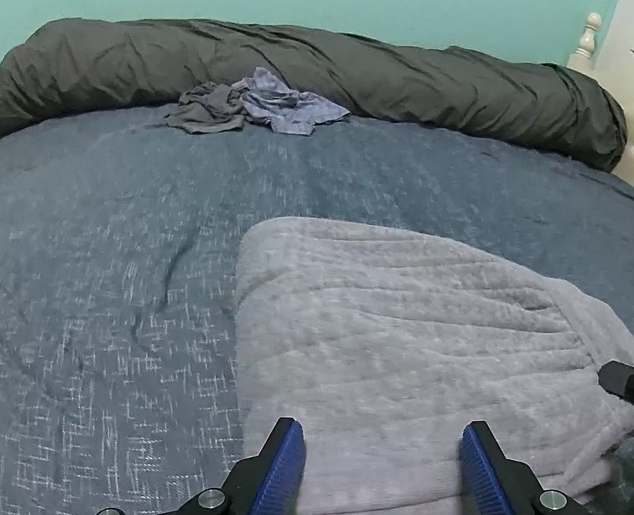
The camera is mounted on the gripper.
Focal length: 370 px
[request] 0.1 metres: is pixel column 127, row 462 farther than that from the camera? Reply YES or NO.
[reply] YES
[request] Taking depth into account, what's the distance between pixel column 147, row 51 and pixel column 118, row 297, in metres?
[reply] 0.655 metres
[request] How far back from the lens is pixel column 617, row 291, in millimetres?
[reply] 384 millimetres
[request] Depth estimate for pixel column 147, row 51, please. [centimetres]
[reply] 65.0 centimetres
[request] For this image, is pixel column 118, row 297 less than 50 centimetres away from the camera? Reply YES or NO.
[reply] YES
